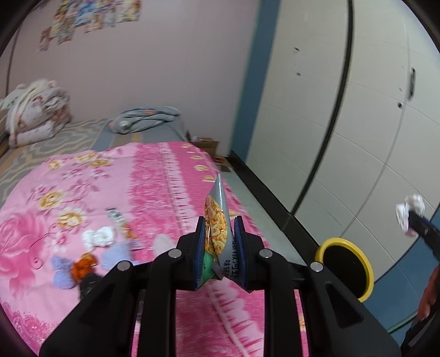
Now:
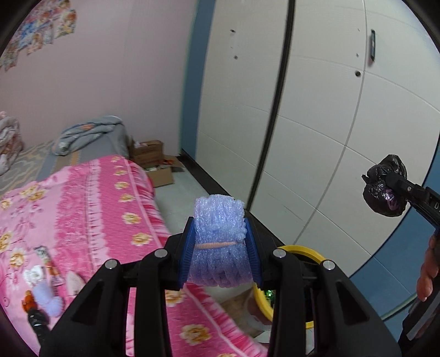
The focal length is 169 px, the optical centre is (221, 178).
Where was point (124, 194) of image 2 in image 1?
[206, 175]
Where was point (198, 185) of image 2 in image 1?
[244, 186]
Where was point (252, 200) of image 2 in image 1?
[299, 205]
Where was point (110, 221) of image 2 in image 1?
[196, 196]
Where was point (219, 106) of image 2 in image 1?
[278, 116]
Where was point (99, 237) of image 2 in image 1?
[187, 208]
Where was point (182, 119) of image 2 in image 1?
[236, 123]
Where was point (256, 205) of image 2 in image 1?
[302, 210]
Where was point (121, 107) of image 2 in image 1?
[180, 101]
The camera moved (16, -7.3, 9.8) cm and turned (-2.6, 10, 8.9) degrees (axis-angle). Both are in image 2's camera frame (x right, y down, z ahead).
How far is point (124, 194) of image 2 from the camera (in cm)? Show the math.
In image 1: (206, 175)
Lens distortion: too large to triangulate
Depth by eye ≈ 49.4 cm
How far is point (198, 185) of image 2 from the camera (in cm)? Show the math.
In image 1: (244, 186)
Lens distortion: small
Corrected for the turn = (244, 186) rotated by (2.6, -10, -8.9) degrees = (215, 177)
Parallax in x = 215 - 198 = 17 px
Pixels from centre = 215 - 221 = -6 px
Depth = (focal length × move right - pixels from centre × move ahead) / parallax = (169 × 16 - (-6) × 9.8) / 17 = (2704 - (-58.8)) / 17 = 2762.8 / 17 = 162.5 cm
